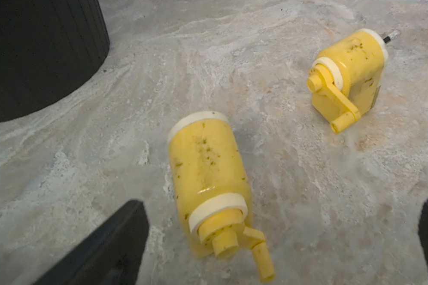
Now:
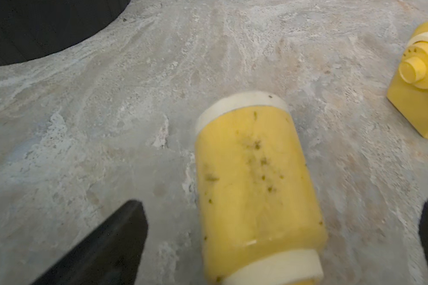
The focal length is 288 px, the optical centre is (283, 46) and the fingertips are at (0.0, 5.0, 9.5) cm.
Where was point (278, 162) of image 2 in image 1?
[217, 149]
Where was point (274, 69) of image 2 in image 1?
[228, 94]
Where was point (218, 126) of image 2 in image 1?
[180, 135]
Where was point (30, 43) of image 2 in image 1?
[31, 100]
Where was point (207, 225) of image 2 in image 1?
[177, 189]
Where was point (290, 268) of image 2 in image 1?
[223, 201]
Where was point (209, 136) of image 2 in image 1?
[176, 141]
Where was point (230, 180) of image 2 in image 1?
[189, 162]
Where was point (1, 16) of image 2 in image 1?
[9, 82]
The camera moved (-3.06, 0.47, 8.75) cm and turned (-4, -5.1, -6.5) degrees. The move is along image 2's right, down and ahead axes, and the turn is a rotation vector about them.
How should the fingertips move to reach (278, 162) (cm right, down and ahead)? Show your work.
In image 1: (217, 149)
Lens distortion: small
Corrected for the turn = (217, 149) rotated by (4, 5.1, 6.5) degrees = (235, 119)
Disparity in x = 235 - 278 = -43 px
Pixels from centre = 235 - 283 = -48 px
Depth = (focal length × move right - pixels from centre × move ahead) / disparity = (288 × (-3.06) - (-48) × 8.75) / (-43) = (-881.28 - (-420)) / (-43) = -461.28 / (-43) = 10.7 cm
Right of the camera ≈ -0.2 cm
Down from the camera ≈ 4.0 cm
Offset = (right, down, depth) - fingertips = (-0.2, 4.0, 10.7) - (0.0, 5.0, 9.5) = (-0.2, -1.0, 1.2) cm
Between the fingers? maybe
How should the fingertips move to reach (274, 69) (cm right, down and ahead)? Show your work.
In image 1: (228, 94)
Lens distortion: small
Corrected for the turn = (228, 94) rotated by (4, 5.1, 6.5) degrees = (251, 68)
Disparity in x = 251 - 274 = -23 px
Pixels from centre = 251 - 283 = -32 px
Depth = (focal length × move right - pixels from centre × move ahead) / disparity = (288 × (-3.06) - (-32) × 8.75) / (-23) = (-881.28 - (-280)) / (-23) = -601.28 / (-23) = 26.1 cm
Right of the camera ≈ -0.9 cm
Down from the camera ≈ 1.9 cm
Offset = (right, down, depth) - fingertips = (-0.9, 1.9, 26.1) - (0.0, 5.0, 9.5) = (-0.9, -3.1, 16.6) cm
Between the fingers? no
